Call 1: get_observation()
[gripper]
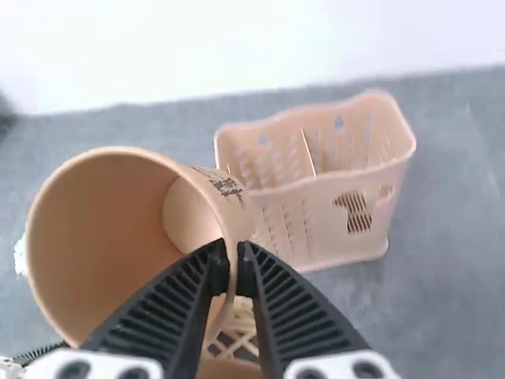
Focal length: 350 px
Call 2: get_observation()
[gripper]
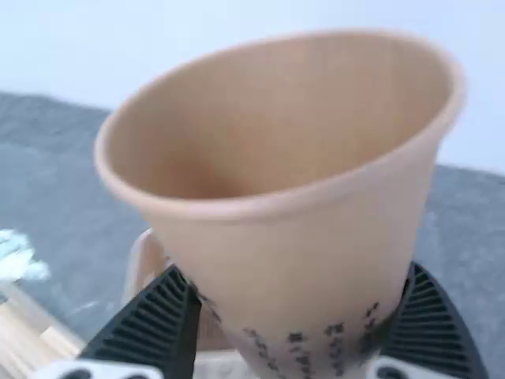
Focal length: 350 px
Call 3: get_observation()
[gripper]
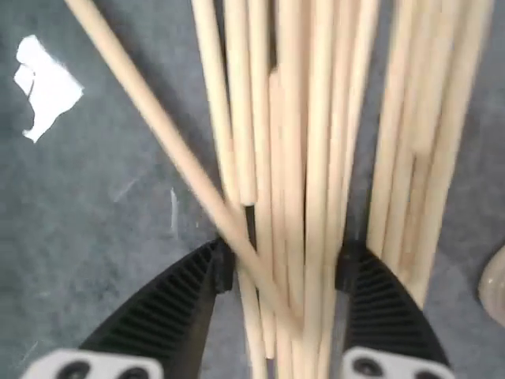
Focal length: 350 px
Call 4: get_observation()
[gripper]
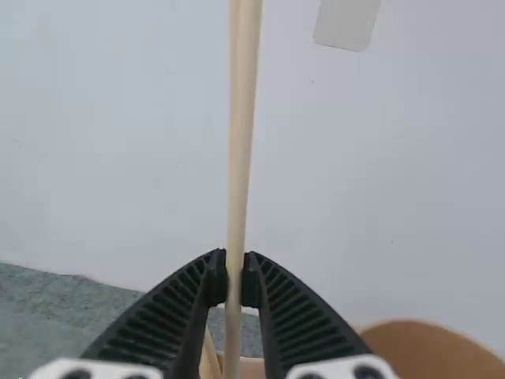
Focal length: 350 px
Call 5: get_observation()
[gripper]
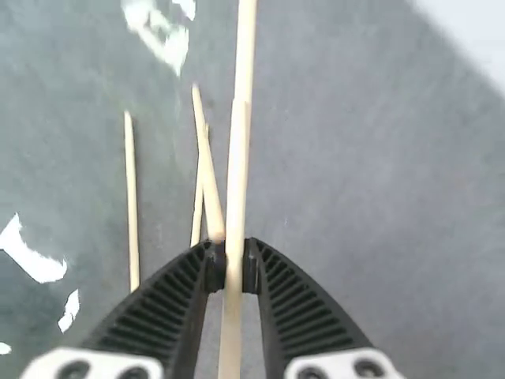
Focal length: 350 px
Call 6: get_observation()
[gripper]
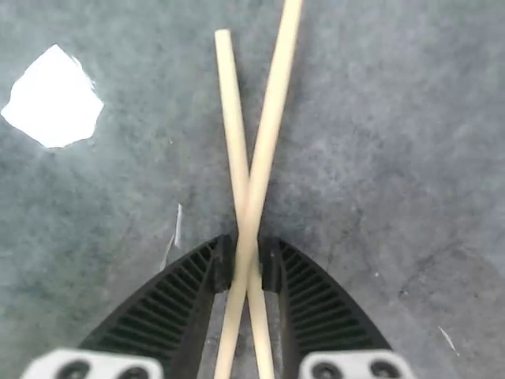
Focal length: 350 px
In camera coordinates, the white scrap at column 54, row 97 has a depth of 11cm.
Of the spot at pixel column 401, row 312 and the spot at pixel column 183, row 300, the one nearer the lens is the spot at pixel column 183, row 300.
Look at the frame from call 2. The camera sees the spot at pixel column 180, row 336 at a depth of 9cm.
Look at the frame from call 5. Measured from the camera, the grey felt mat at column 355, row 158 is 29cm away.
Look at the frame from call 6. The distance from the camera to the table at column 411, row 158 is 11cm.
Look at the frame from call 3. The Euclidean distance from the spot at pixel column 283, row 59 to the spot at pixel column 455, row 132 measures 6cm.
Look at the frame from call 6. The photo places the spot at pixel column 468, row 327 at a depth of 13cm.
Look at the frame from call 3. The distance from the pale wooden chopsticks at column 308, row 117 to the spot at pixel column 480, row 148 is 6cm.
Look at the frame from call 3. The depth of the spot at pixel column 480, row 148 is 11cm.
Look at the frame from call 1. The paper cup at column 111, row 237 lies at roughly 17cm from the camera.
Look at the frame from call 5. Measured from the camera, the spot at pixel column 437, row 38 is 32cm away.
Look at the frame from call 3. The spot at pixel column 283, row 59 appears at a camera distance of 10cm.
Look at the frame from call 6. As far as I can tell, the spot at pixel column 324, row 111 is 11cm from the camera.
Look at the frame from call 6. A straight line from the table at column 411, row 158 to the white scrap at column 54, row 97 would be 11cm long.
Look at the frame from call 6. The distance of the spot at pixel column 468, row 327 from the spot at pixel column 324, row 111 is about 9cm.
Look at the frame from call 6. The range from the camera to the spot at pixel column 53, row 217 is 11cm.
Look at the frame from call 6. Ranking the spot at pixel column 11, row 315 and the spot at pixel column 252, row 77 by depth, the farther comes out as the spot at pixel column 11, row 315.
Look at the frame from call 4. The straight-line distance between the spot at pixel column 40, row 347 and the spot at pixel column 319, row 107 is 39cm.
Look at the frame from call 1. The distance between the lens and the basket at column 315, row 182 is 26cm.
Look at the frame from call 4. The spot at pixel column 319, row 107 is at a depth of 39cm.
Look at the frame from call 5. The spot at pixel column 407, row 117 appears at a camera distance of 30cm.
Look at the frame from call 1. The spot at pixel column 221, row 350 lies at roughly 35cm from the camera.
